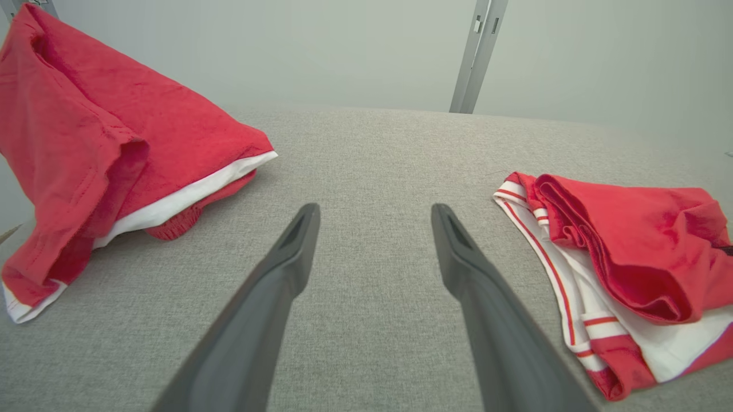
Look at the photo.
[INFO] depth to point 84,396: 0.143m
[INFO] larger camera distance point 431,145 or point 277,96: point 277,96
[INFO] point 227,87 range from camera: 0.724m
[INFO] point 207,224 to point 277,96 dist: 0.598m
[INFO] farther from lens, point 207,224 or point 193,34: point 193,34
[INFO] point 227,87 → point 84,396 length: 0.734m
